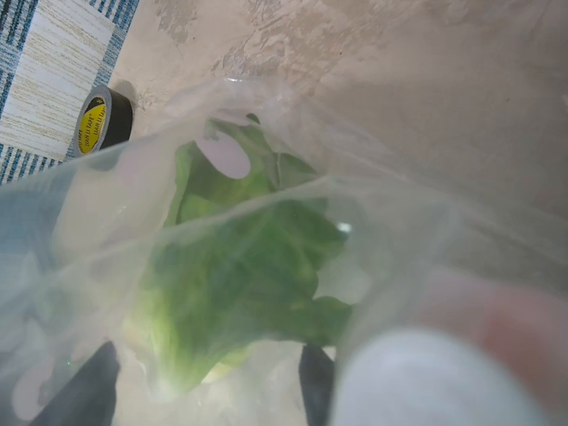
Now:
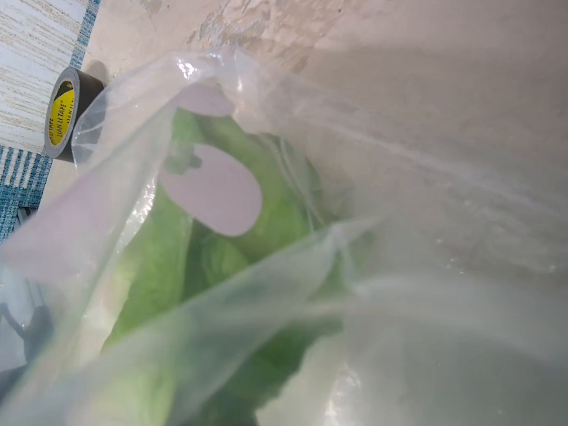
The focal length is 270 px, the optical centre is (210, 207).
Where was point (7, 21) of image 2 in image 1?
[43, 42]
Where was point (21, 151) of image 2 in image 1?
[45, 158]
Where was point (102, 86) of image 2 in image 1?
[130, 103]
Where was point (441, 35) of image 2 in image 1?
[417, 77]
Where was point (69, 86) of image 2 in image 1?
[98, 102]
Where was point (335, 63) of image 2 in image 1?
[337, 93]
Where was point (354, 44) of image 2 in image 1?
[352, 80]
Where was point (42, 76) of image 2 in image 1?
[69, 91]
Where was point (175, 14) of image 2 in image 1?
[200, 45]
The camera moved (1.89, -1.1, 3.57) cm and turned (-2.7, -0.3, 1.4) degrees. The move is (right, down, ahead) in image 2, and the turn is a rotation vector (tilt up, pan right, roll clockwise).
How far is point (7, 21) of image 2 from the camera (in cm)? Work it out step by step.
Same point in image 1: (43, 42)
Lens distortion: small, but non-square pixels can throw off triangulation
Depth ~ 37.7 cm
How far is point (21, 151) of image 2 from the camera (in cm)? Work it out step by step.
Same point in image 1: (45, 158)
Lens distortion: small
Without the rotation = (45, 158) rotated by (2.7, 0.3, -1.4) degrees = (44, 149)
Parallax in x = 44 - 21 = 23 px
Pixels from centre = 44 - 210 = -166 px
Depth = (focal length * move right - pixels from centre * move ahead) / parallax = (270 * 1.89 - (-166) * 3.57) / 23 = (510.3 - (-592.62)) / 23 = 1102.92 / 23 = 48.0 cm
